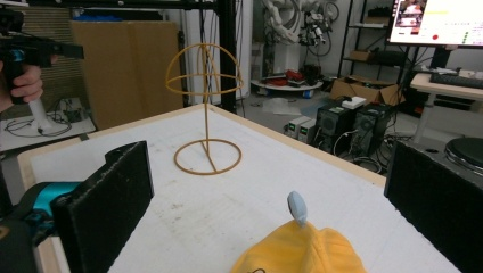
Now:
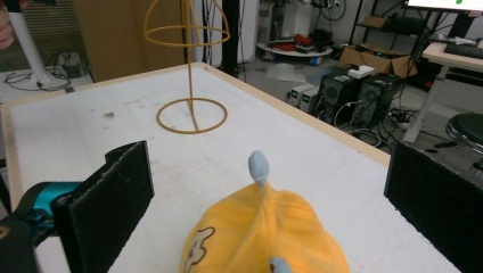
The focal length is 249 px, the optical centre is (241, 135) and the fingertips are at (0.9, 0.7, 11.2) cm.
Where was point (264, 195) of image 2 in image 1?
[311, 233]
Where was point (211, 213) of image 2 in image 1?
[254, 254]
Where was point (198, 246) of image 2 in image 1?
out of view
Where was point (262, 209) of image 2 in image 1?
[313, 248]
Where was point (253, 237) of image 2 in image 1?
out of view
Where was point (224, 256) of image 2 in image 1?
out of view
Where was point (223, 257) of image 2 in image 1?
out of view
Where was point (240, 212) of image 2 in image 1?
[284, 251]
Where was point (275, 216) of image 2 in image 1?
[326, 254]
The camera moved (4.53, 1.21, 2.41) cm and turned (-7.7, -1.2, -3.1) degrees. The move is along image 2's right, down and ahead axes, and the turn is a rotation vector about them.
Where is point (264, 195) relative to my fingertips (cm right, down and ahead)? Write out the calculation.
In image 1: (311, 233)
Lens distortion: small
Corrected for the turn = (311, 233) rotated by (7.7, 1.2, 3.1) degrees = (309, 200)
Disparity in x = 309 − 264 = 45 px
Pixels from centre = 309 − 241 = 68 px
Depth = (focal length × move right − pixels from centre × move ahead) / disparity = (249 × 4.53 − 68 × 2.41) / 45 = (1127.97 − 163.88) / 45 = 964.09 / 45 = 21.4 cm
Right of the camera = (x − centre x) × depth / focal length = (264 − 241) × 21.4 / 249 = 2.0 cm
Down from the camera = (y − centre y) × depth / focal length = (195 − 135) × 21.4 / 249 = 5.2 cm
Offset = (right, down, depth) − fingertips = (2.0, 5.2, 21.4) − (0.9, 0.7, 11.2) = (1.1, 4.5, 10.2) cm
Between the fingers? no
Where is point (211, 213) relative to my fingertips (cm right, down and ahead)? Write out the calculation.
In image 1: (254, 254)
Lens distortion: small
Corrected for the turn = (254, 254) rotated by (7.7, 1.2, 3.1) degrees = (253, 216)
Disparity in x = 253 − 211 = 42 px
Pixels from centre = 253 − 241 = 12 px
Depth = (focal length × move right − pixels from centre × move ahead) / disparity = (249 × 4.53 − 12 × 2.41) / 42 = (1127.97 − 28.92) / 42 = 1099.05 / 42 = 26.2 cm
Right of the camera = (x − centre x) × depth / focal length = (211 − 241) × 26.2 / 249 = -3.2 cm
Down from the camera = (y − centre y) × depth / focal length = (213 − 135) × 26.2 / 249 = 8.2 cm
Offset = (right, down, depth) − fingertips = (-3.2, 8.2, 26.2) − (0.9, 0.7, 11.2) = (-4.1, 7.5, 15.0) cm
Between the fingers? no
